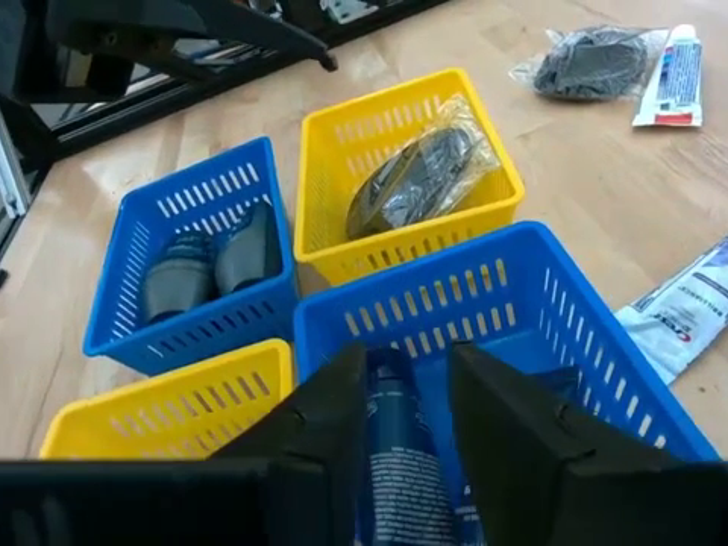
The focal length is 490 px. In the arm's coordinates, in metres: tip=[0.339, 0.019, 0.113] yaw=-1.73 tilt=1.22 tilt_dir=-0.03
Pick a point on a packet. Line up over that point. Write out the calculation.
Packet: at (423, 167)
Going straight down, the gripper lands at: (487, 541)
Gap right in the image ≈ 0.008 m (as if seen from straight overhead; perspective puts the point's pixel left of the landing spot)
Gap up in the image ≈ 0.183 m
Image right, in the arm's axes = (cos(yaw), sin(yaw)) = (cos(-1.73), sin(-1.73)) = (-0.159, -0.987)
Image up, in the arm's axes = (-sin(yaw), cos(yaw)) = (0.987, -0.159)
Move = gap right * image right + gap up * image up = 0.008 * (-0.159, -0.987) + 0.183 * (0.987, -0.159) = (0.179, -0.037) m
Goal = tip + move = (0.339, 0.019) + (0.179, -0.037) = (0.518, -0.018) m
Length of the move = sqrt(0.179^2 + (-0.037)^2) = 0.183 m
Lined up before moving (within 0.02 m)? 0.183 >= 0.02, so no
